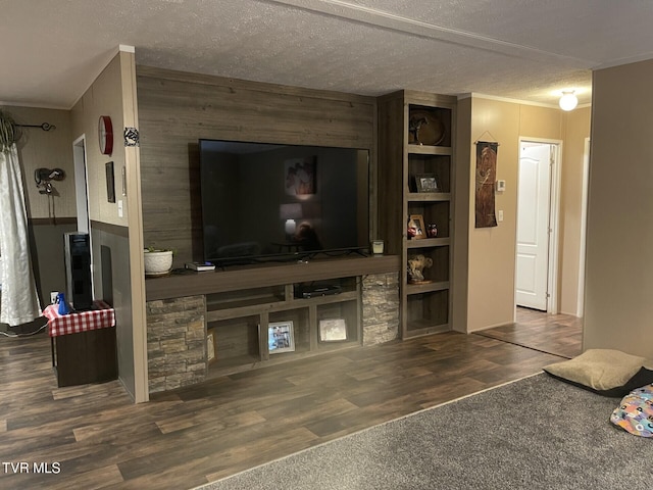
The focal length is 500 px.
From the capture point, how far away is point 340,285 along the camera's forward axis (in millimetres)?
4707

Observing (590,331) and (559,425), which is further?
(590,331)

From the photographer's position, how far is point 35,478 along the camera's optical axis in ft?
8.24

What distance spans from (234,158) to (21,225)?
273cm

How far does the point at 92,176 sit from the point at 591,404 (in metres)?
4.37

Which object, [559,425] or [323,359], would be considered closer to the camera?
[559,425]

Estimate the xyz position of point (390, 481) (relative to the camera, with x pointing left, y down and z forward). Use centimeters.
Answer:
(-31, 115, 243)

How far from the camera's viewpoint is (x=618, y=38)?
323 cm

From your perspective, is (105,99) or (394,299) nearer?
(105,99)

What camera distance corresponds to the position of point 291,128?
4539mm

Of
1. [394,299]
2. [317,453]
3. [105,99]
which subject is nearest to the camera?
[317,453]

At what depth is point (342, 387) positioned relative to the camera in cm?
368

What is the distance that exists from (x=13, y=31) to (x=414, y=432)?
3304 millimetres

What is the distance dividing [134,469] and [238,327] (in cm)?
181

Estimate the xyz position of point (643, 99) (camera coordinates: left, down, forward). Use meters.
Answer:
(-2.37, -1.09, 3.74)

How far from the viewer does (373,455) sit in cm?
267

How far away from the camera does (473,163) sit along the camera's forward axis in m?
4.94

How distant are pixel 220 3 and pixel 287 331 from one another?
2.71m

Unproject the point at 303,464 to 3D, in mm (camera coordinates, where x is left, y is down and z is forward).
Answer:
(118, 1134, 2578)

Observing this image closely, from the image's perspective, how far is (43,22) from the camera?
2.78 meters

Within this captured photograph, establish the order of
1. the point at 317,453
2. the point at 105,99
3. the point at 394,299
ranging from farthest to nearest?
the point at 394,299
the point at 105,99
the point at 317,453

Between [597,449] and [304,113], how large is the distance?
3.43 m

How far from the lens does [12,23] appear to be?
2783 millimetres
